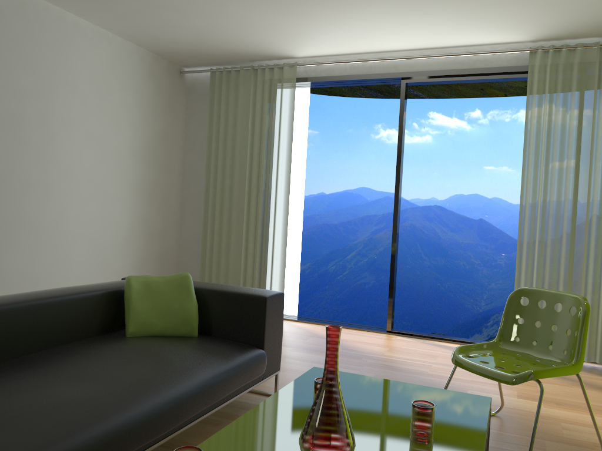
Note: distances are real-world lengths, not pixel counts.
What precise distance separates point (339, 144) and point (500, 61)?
21.7 ft

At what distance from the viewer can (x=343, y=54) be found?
4982mm

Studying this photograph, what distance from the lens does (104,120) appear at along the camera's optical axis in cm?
471

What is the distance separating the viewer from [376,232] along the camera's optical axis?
11110 millimetres

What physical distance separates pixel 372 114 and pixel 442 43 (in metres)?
6.65

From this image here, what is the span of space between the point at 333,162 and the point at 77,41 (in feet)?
23.7

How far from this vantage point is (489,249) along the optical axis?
34.3ft

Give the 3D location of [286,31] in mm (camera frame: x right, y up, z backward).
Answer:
(-128, 1653, -4434)

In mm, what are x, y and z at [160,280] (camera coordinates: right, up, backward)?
(-790, -310, -2939)

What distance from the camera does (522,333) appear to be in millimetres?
2754

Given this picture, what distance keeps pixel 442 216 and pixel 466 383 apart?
7.57 m

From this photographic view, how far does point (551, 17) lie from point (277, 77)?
252 centimetres

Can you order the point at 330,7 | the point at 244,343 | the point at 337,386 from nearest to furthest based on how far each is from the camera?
the point at 337,386 → the point at 244,343 → the point at 330,7

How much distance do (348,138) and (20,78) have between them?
26.0ft

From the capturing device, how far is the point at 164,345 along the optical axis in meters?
2.60

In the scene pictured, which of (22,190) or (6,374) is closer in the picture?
(6,374)

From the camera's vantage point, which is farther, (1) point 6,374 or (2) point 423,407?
(1) point 6,374

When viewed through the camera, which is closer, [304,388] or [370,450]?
[370,450]

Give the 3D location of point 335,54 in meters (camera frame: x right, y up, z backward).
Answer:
(0.33, 1.64, -4.99)

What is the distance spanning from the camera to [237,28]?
14.5 ft

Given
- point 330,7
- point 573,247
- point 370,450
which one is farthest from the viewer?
point 573,247

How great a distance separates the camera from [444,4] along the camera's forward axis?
372 cm

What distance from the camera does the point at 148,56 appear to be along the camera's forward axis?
17.1 feet
